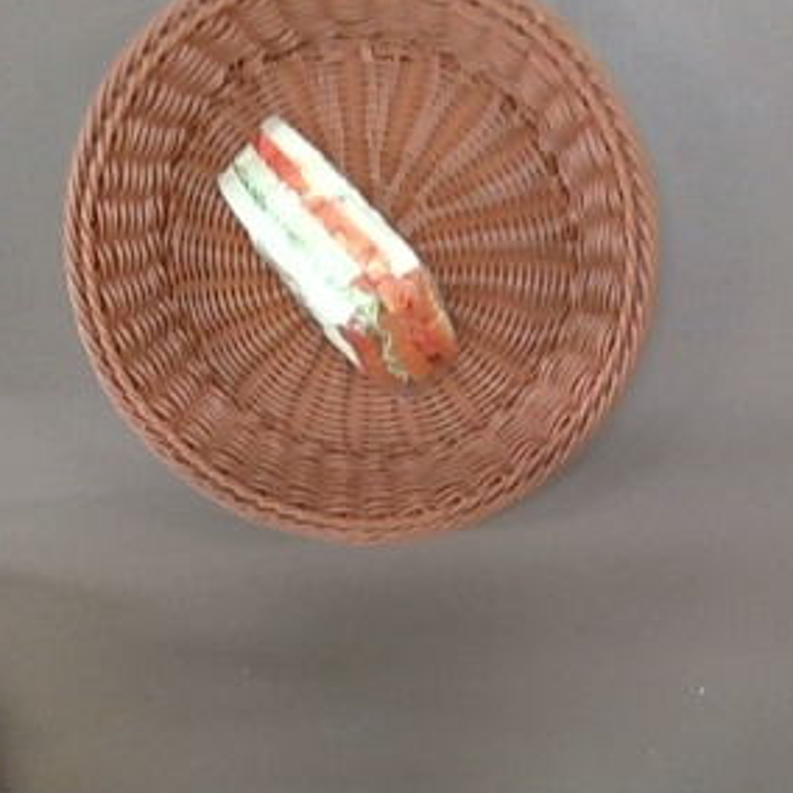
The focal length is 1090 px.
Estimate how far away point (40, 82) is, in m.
0.565
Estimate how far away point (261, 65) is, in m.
0.549
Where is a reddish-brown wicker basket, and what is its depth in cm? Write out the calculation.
Position in the image: (462, 107)
Edge pixels: (68, 241), (654, 241)
Size in the image = 654 − 68 = 586 px
Physical size ≈ 28.8 cm
Depth = focal length × physical size / size in the image = 1090 × 28.8 / 586 = 53.6 cm
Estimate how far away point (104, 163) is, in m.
0.525
